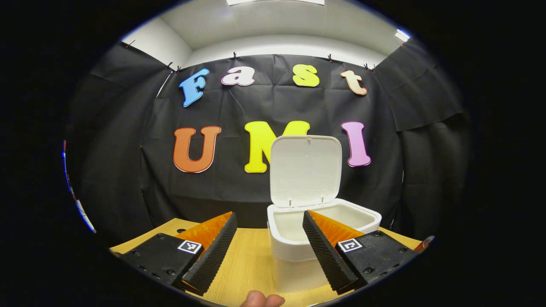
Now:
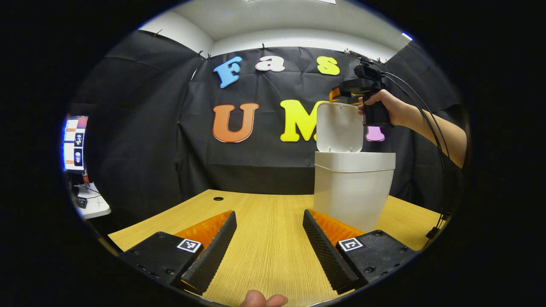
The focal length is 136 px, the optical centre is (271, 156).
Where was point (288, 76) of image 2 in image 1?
[256, 92]
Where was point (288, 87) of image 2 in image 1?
[256, 105]
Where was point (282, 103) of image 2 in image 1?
[247, 126]
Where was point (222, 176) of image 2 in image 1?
[186, 207]
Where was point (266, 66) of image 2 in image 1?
[233, 80]
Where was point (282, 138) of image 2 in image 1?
[246, 168]
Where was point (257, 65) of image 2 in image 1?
[224, 79]
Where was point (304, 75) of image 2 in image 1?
[276, 89]
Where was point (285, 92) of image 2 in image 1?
[251, 111]
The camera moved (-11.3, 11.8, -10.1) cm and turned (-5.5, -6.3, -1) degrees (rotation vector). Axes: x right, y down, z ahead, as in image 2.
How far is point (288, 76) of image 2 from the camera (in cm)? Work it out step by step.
Same point in image 1: (256, 92)
Lens distortion: too large to triangulate
Depth: about 78.7 cm
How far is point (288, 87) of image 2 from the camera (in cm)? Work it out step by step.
Same point in image 1: (256, 105)
Lens distortion: too large to triangulate
Depth: about 78.6 cm
